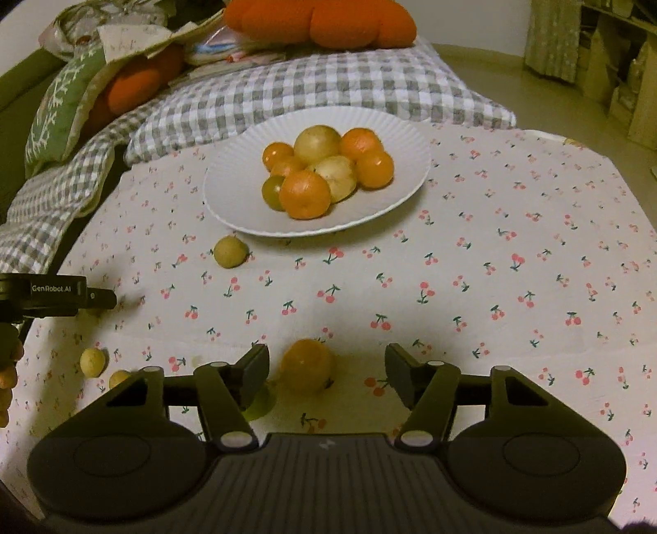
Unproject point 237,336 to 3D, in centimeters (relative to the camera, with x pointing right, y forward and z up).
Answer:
(-6.6, 21.9, -4.3)

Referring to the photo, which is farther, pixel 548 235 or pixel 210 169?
pixel 210 169

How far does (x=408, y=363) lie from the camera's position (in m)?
0.099

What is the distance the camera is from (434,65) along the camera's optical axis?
359mm

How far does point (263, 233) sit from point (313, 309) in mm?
65

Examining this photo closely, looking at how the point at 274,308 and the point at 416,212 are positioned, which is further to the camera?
the point at 416,212

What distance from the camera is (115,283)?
0.280m

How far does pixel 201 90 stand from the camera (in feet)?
1.337

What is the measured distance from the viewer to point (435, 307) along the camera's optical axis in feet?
0.687

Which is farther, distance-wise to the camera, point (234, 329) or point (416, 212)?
point (416, 212)

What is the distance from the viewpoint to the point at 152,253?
29.3cm

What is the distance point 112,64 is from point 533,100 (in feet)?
6.063

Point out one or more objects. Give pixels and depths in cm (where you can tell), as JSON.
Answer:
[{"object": "small tan fruit", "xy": [230, 252], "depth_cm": 24.7}, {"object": "orange fruit", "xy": [306, 365], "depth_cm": 17.3}, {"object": "white plate", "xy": [230, 192], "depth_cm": 26.7}, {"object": "green fruit", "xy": [258, 404]}]

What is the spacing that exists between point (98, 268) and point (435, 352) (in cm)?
37.8

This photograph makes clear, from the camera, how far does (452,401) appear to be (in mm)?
69

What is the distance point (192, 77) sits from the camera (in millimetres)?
465

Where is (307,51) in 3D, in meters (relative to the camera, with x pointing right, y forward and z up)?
(-0.033, 0.442, 0.412)

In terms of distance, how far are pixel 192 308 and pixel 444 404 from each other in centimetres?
22.4
